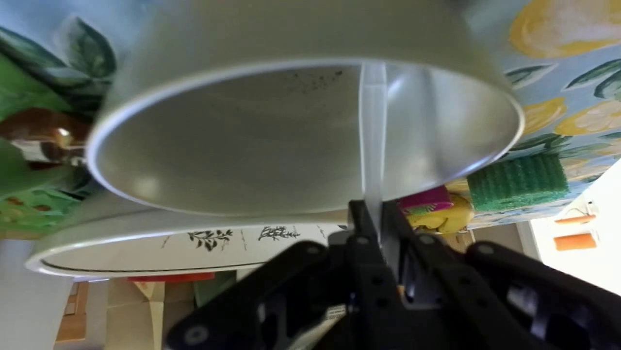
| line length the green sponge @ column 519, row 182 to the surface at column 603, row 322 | 0.304 m |
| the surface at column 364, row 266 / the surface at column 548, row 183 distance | 0.334 m |
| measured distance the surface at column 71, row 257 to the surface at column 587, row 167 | 0.556 m |
